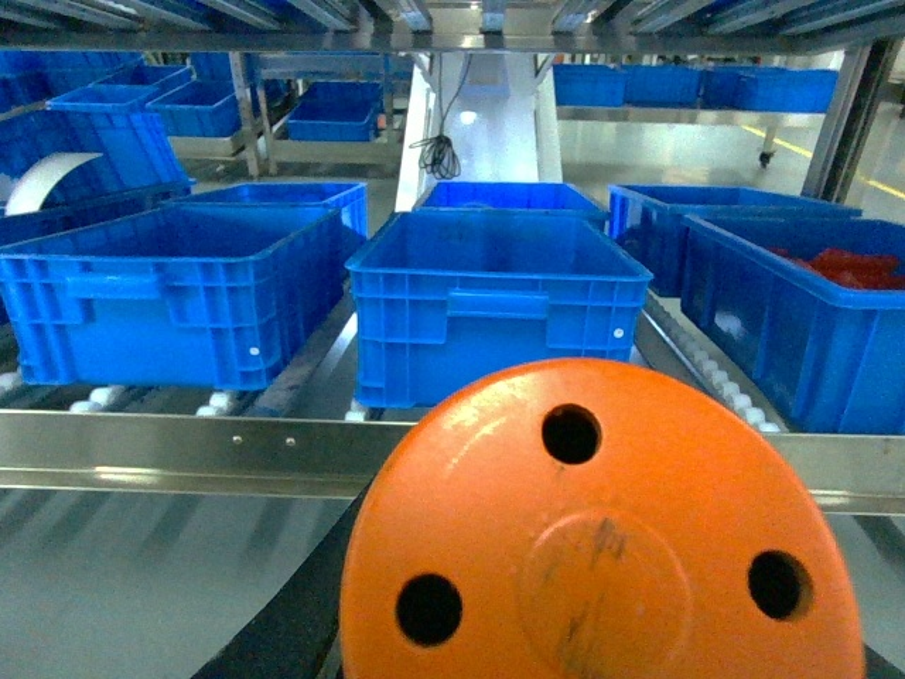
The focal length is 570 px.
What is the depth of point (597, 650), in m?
0.064
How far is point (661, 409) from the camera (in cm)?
7.5
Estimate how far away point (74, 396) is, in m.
0.707
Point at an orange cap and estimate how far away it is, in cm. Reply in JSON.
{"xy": [601, 543], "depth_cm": 6.9}
